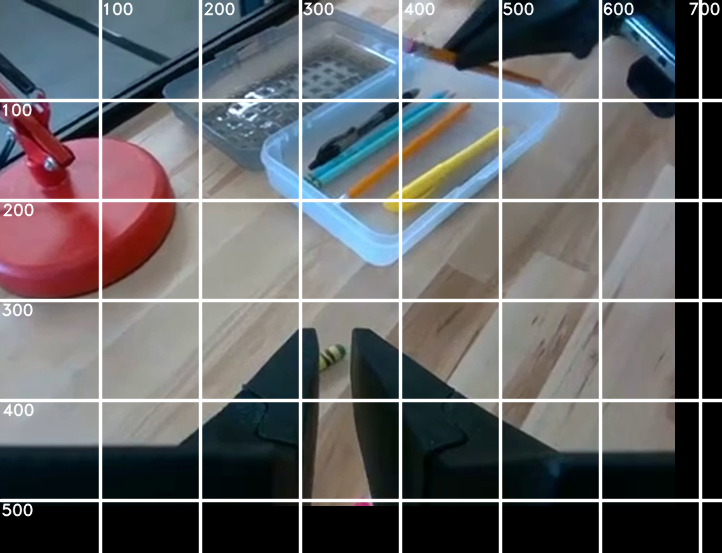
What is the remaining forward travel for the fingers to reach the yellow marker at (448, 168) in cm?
28.5 centimetres
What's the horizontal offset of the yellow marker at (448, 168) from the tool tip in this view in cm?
right 10.9 centimetres
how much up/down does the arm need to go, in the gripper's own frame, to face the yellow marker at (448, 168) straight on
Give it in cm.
up 0.3 centimetres
